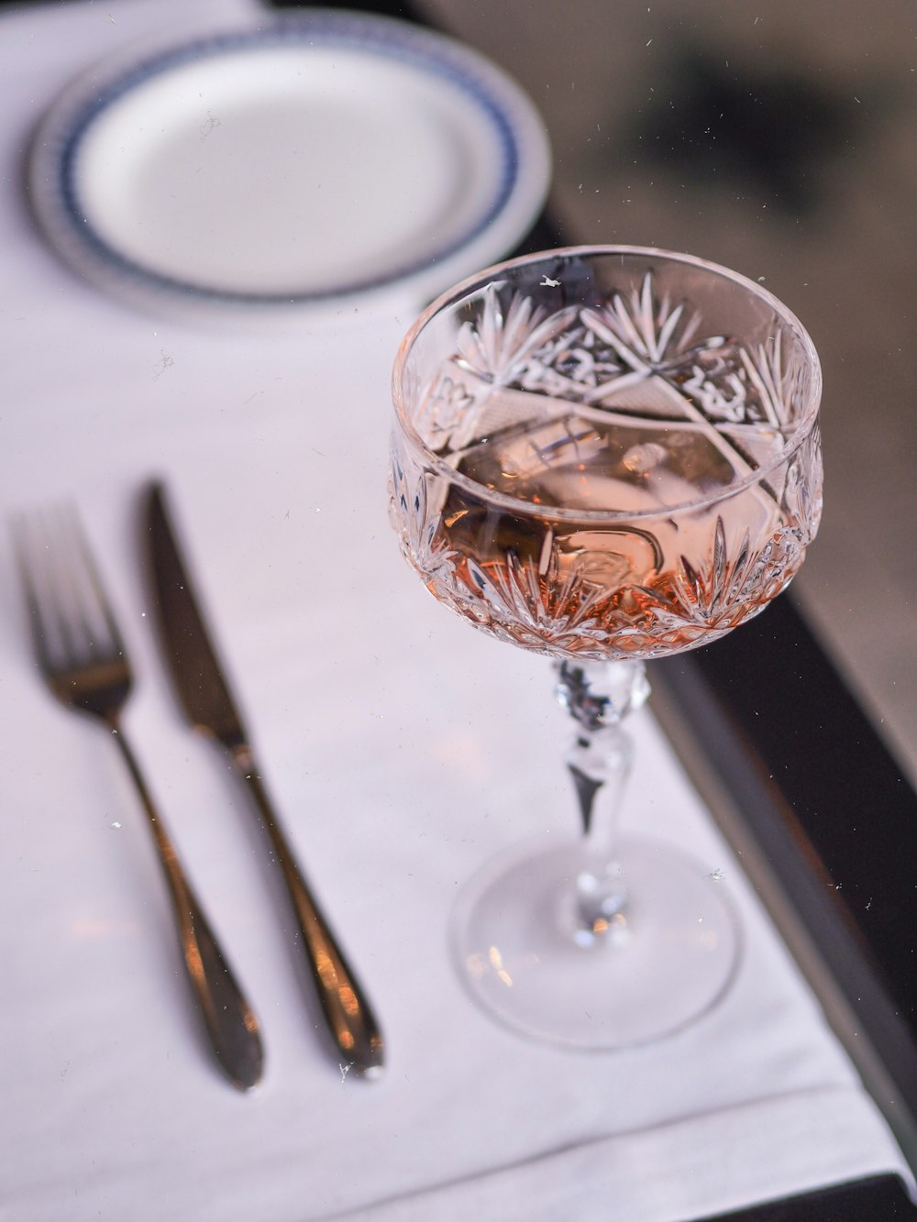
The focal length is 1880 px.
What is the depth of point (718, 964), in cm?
44.9
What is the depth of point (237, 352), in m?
0.553
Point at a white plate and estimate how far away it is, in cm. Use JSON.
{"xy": [292, 165], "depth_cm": 59.8}
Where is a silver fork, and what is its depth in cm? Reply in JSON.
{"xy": [105, 694], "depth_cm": 48.4}
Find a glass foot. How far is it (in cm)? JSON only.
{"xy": [604, 964], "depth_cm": 47.0}
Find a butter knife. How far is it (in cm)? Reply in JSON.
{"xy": [237, 742], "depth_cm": 47.9}
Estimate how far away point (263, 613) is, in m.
0.505
